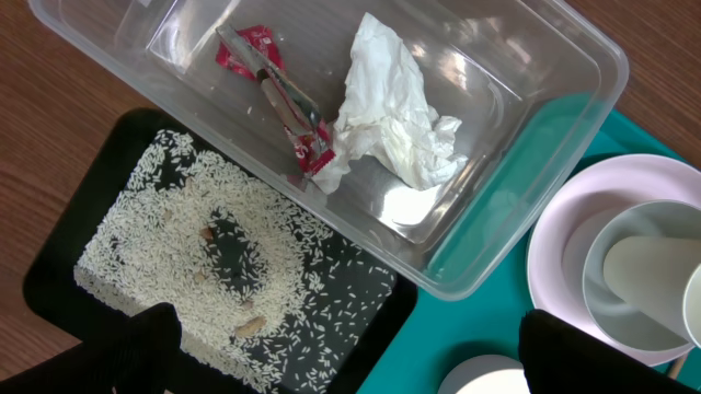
[INFO] end effector tip to the pale pink plate at column 631, row 180 distance: 13 inches
[INFO] gap fingertips the black tray at column 59, row 301: 13 inches
